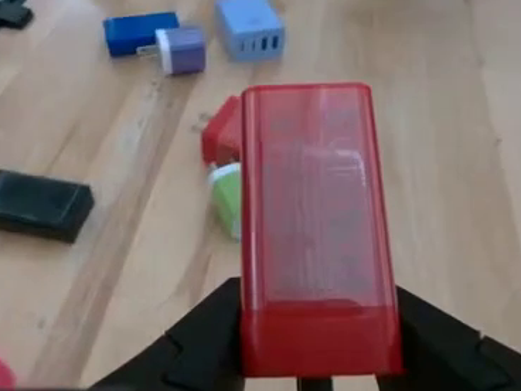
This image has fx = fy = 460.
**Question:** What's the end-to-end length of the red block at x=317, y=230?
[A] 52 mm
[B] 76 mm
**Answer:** [A] 52 mm

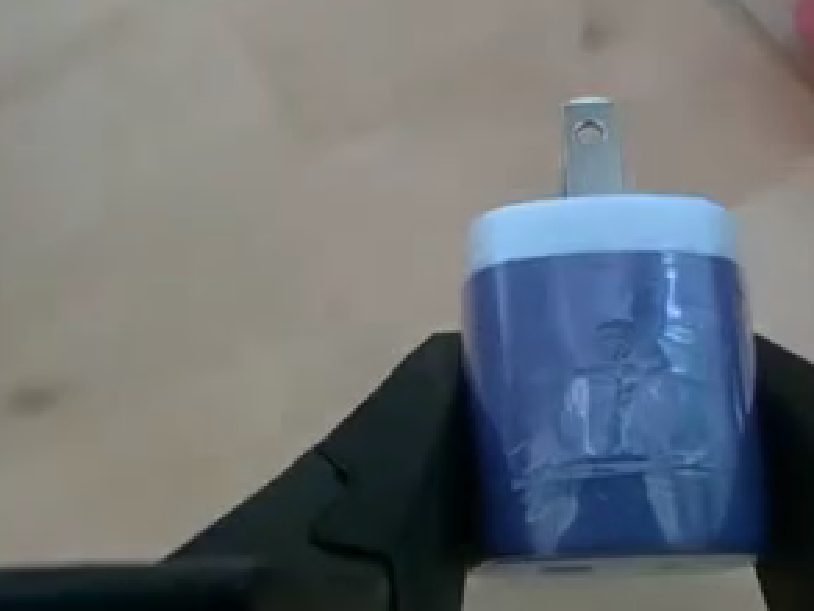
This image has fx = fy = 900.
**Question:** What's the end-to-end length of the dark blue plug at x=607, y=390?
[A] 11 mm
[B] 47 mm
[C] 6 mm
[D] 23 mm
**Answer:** [B] 47 mm

